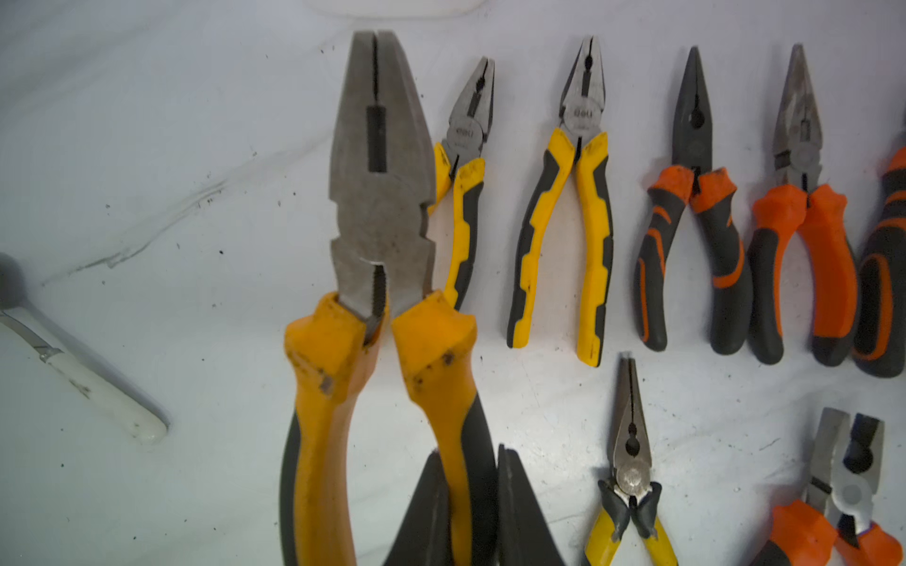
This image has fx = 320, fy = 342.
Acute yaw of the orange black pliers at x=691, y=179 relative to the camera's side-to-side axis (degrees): 86°
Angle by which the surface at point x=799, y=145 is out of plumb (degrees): 88°
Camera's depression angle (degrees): 84°
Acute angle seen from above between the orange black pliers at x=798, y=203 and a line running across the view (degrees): 88°
